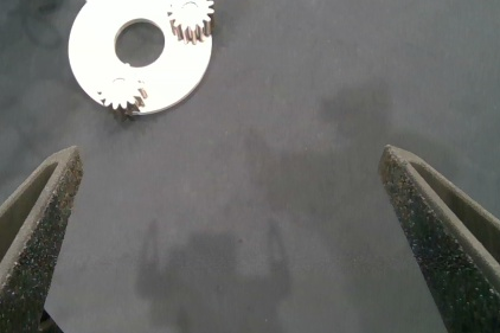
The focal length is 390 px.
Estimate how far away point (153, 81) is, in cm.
35.9
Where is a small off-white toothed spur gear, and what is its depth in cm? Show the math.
Position in the image: (191, 11)
Opposite edges: (168, 11), (210, 17)
Size in pixels = √((210 − 168)² + (17 − 11)²) = 42 px
Actual size ≈ 3.9 cm
Distance from the camera = focal length × actual size / size in pixels = 390 × 3.9 / 42 = 36.2 cm
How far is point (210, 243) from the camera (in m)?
0.341
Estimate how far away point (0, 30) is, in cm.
38.5
